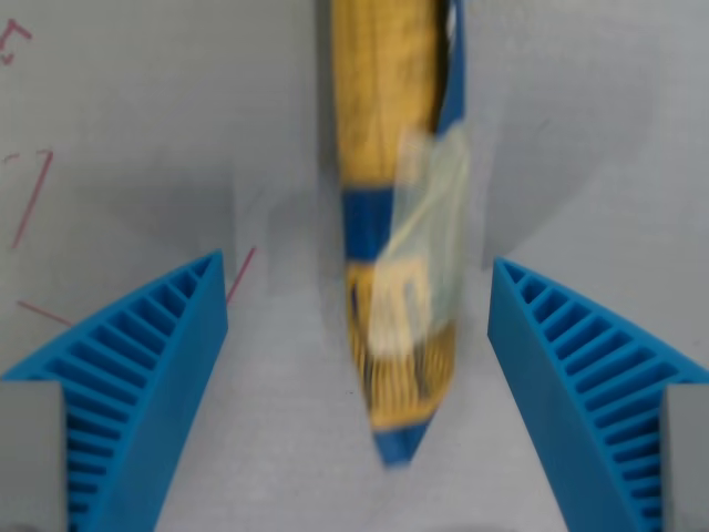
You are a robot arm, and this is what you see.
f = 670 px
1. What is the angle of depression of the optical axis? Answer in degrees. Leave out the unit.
70
